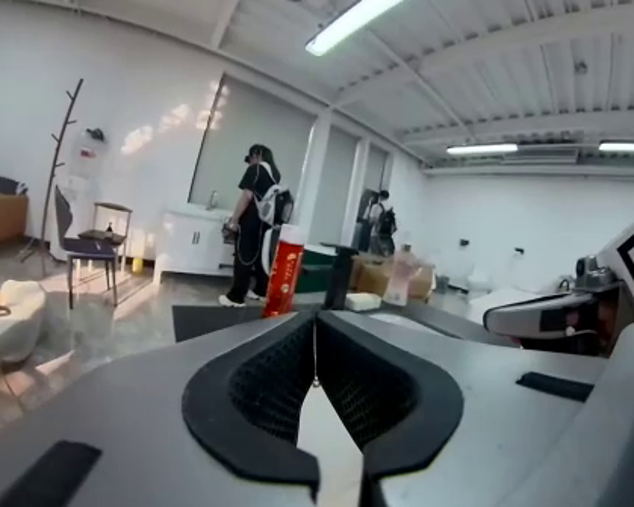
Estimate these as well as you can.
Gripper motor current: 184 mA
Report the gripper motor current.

184 mA

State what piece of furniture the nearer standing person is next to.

The nearer person is standing next to a white cabinet.

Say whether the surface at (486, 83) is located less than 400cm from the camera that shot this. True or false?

True.

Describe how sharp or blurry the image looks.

The image is somewhat soft and blurry, with little fine detail.

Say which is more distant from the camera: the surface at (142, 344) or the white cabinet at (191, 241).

For the surface at (142, 344) versus the white cabinet at (191, 241), the deeper object is the white cabinet at (191, 241).

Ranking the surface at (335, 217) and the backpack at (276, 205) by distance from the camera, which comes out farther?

Between the surface at (335, 217) and the backpack at (276, 205), the more distant from the lens is the surface at (335, 217).

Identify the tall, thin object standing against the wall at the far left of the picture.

It looks like a coat rack, a dark pole with short pegs.

